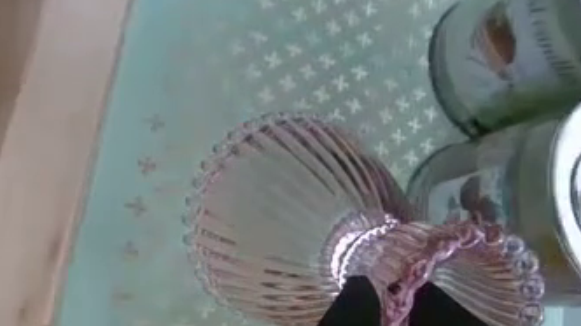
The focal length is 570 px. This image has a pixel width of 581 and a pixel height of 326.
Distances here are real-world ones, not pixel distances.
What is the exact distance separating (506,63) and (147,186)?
15.0 centimetres

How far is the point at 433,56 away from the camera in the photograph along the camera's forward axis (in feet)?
0.895

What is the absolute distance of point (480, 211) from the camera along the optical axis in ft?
0.666

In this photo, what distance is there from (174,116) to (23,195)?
16.4 centimetres

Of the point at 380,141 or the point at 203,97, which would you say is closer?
the point at 203,97

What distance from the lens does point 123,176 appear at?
0.706 feet

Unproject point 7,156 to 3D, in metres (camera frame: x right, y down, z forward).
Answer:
(-0.161, -0.003, 0.345)

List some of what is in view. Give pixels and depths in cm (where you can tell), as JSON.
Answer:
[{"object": "green shelf", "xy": [228, 30], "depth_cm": 24.2}, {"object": "pink ribbed glass holder", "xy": [298, 230]}]

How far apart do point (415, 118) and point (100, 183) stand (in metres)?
0.141

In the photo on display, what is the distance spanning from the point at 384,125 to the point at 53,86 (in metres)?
0.213

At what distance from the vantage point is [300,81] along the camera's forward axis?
0.816 feet

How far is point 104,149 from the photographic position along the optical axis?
21.5cm

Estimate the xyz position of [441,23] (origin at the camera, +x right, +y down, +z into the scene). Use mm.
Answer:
(74, -67, 277)

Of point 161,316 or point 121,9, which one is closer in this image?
point 161,316

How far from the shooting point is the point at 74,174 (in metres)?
0.356

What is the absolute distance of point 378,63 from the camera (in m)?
0.265

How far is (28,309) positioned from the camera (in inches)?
13.07

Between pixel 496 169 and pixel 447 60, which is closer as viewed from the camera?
pixel 496 169
